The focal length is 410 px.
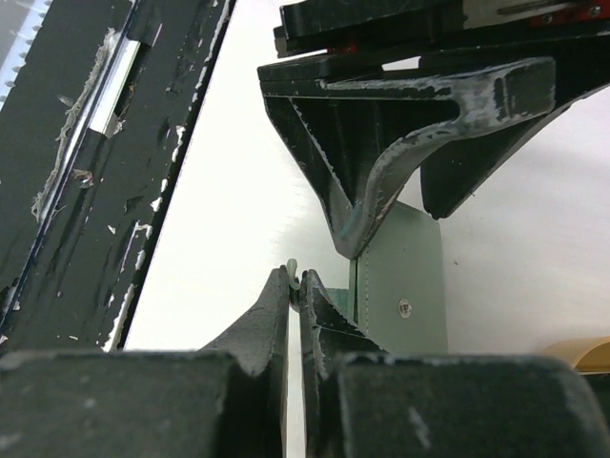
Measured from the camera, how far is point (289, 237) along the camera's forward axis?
0.241m

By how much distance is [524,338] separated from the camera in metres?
0.231

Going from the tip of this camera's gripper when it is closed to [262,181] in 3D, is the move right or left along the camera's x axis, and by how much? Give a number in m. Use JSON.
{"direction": "left", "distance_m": 0.022}

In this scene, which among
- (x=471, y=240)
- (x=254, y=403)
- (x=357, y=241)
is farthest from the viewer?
(x=471, y=240)

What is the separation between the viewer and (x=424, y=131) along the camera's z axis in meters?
0.090

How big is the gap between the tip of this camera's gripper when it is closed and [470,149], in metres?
0.091

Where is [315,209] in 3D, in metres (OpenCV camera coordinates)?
(0.006, -0.012, 0.246)

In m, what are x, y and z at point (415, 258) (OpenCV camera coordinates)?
(0.053, 0.014, 0.198)

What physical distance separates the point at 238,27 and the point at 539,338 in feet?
0.886

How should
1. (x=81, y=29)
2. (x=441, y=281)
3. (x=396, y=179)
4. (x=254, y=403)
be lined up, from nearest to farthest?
(x=254, y=403)
(x=396, y=179)
(x=441, y=281)
(x=81, y=29)

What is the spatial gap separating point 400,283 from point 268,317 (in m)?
0.106

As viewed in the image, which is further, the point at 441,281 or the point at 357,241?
the point at 441,281

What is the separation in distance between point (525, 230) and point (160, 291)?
21.7cm

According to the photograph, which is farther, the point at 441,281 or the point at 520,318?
the point at 520,318

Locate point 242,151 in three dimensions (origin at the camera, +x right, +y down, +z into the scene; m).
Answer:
(-0.039, -0.048, 0.254)

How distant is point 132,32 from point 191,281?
0.172 m

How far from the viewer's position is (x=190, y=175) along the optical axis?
24.9 centimetres

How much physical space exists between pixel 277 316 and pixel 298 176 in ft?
0.530

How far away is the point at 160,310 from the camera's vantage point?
226 mm

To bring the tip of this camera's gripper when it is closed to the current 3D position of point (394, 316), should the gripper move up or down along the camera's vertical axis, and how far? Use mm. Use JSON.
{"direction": "down", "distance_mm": 21}

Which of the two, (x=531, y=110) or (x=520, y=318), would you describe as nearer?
(x=531, y=110)

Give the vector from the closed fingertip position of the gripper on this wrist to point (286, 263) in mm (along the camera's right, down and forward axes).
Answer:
(-7, 3, 87)

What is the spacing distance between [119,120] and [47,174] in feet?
0.174

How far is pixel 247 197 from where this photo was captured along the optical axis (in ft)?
0.808

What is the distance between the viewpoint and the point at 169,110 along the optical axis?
259mm

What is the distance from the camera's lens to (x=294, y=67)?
12.4 centimetres

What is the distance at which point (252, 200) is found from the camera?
9.68 inches
